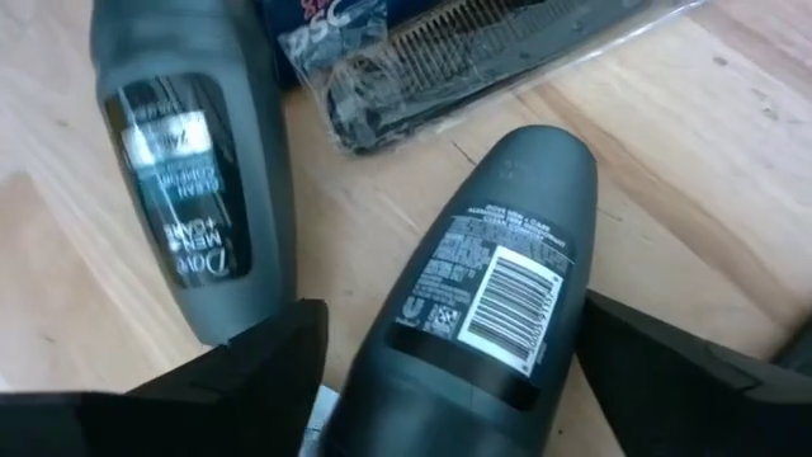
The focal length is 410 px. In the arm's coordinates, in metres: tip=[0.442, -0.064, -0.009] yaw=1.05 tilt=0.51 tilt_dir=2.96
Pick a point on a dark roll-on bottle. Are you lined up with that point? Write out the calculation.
Dark roll-on bottle: at (461, 366)
Where the gripper would land: (447, 304)
Error right in the picture ≈ 0.006 m
Error up in the picture ≈ -0.008 m
Picture right, in the arm's axes = (cos(yaw), sin(yaw)) = (cos(1.05), sin(1.05)) = (0.498, 0.867)
Picture up, in the arm's axes = (-sin(yaw), cos(yaw)) = (-0.867, 0.498)
Move = error right × picture right + error up × picture up = 0.006 × (0.498, 0.867) + (-0.008) × (-0.867, 0.498) = (0.010, 0.001) m
Goal = tip + move = (0.442, -0.064) + (0.010, 0.001) = (0.452, -0.063) m
Length of the move = √(0.010² + 0.001²) = 0.010 m
Lined up (within 0.02 m)? 0.010 < 0.02, so yes
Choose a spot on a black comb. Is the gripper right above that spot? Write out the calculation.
Black comb: at (480, 39)
Where the gripper would land: (447, 304)
Error right in the picture ≈ 0.011 m
Error up in the picture ≈ 0.069 m
Picture right, in the arm's axes = (cos(yaw), sin(yaw)) = (cos(1.05), sin(1.05)) = (0.498, 0.867)
Picture up, in the arm's axes = (-sin(yaw), cos(yaw)) = (-0.867, 0.498)
Move = error right × picture right + error up × picture up = 0.011 × (0.498, 0.867) + 0.069 × (-0.867, 0.498) = (-0.054, 0.044) m
Goal = tip + move = (0.442, -0.064) + (-0.054, 0.044) = (0.388, -0.020) m
Length of the move = √((-0.054)² + 0.044²) = 0.070 m
Lined up (within 0.02 m)? 0.070 ≥ 0.02, so no
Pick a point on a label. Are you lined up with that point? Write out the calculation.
Label: at (168, 114)
Where the gripper would land: (447, 304)
Error right in the picture ≈ -0.053 m
Error up in the picture ≈ 0.041 m
Picture right, in the arm's axes = (cos(yaw), sin(yaw)) = (cos(1.05), sin(1.05)) = (0.498, 0.867)
Picture up, in the arm's axes = (-sin(yaw), cos(yaw)) = (-0.867, 0.498)
Move = error right × picture right + error up × picture up = -0.053 × (0.498, 0.867) + 0.041 × (-0.867, 0.498) = (-0.062, -0.026) m
Goal = tip + move = (0.442, -0.064) + (-0.062, -0.026) = (0.380, -0.090) m
Length of the move = √((-0.062)² + (-0.026)²) = 0.067 m
Lined up (within 0.02 m)? 0.067 ≥ 0.02, so no
